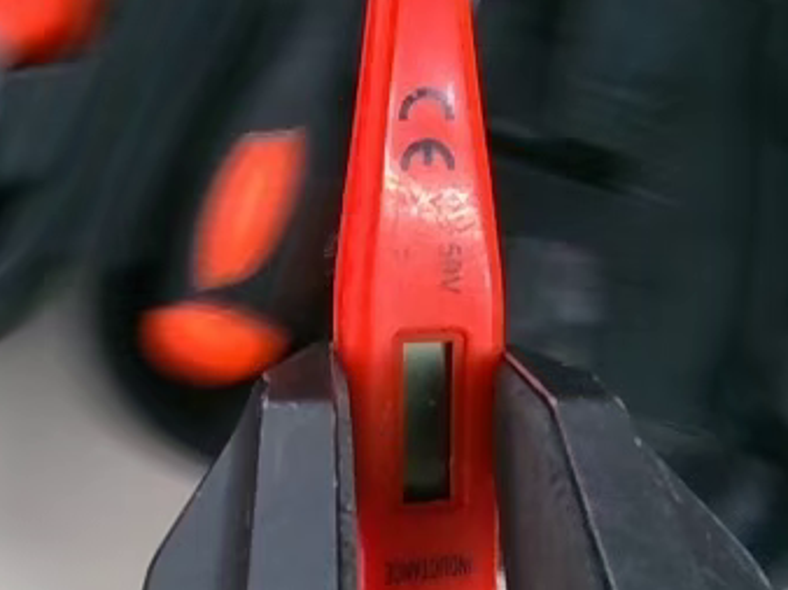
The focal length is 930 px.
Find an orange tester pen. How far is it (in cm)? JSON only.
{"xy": [409, 269], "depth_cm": 9.0}
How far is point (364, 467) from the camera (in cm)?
9.2
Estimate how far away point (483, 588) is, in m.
0.096
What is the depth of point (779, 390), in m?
0.168
